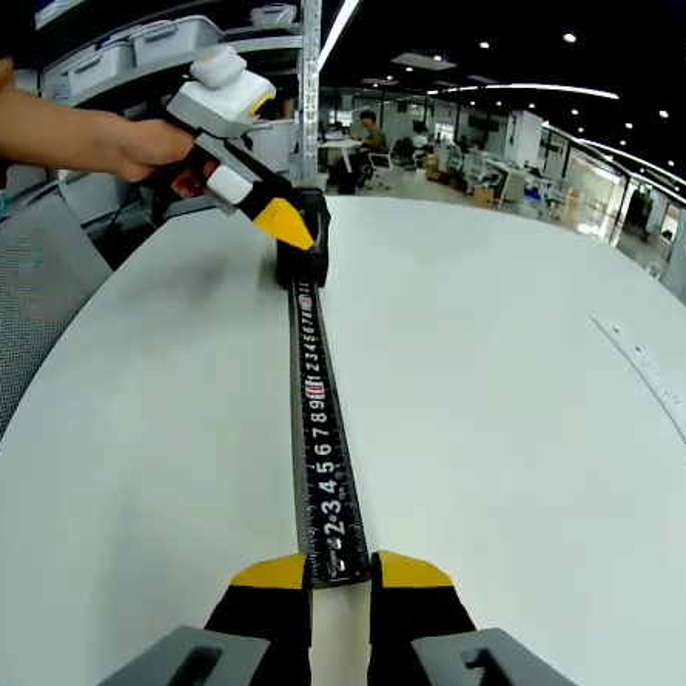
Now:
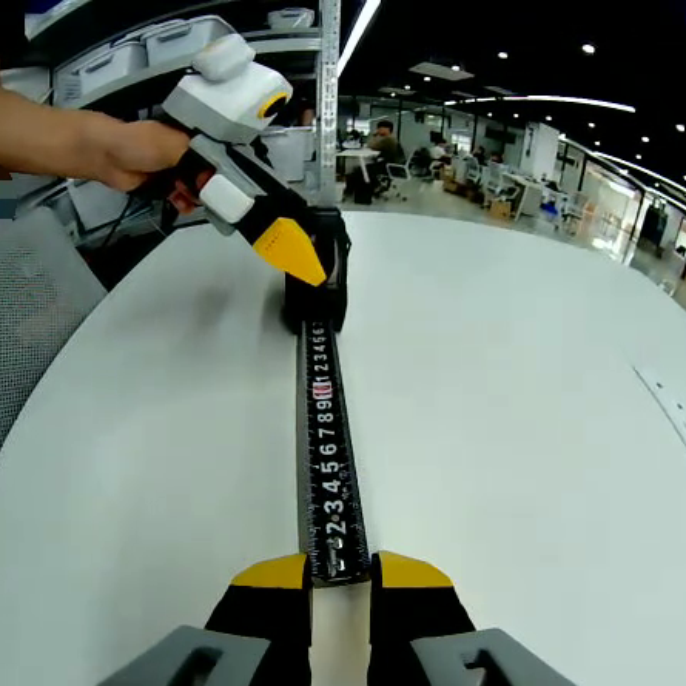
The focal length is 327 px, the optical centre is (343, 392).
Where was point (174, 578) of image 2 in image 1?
[186, 466]
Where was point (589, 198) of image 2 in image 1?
[573, 184]
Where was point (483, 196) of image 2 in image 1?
[466, 183]
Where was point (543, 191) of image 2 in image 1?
[526, 178]
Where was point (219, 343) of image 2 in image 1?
[221, 298]
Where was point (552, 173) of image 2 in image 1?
[535, 160]
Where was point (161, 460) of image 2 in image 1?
[175, 381]
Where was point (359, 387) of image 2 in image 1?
[339, 323]
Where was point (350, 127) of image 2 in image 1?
[333, 118]
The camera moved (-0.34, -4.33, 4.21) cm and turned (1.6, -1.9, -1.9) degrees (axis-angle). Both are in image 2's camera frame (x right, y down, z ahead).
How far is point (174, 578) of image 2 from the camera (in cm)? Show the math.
In image 1: (186, 466)
Lens distortion: too large to triangulate
Depth by eye: about 11.5 cm
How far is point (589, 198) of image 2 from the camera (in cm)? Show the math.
In image 1: (573, 184)
Lens distortion: too large to triangulate
Depth by eye: about 331.2 cm
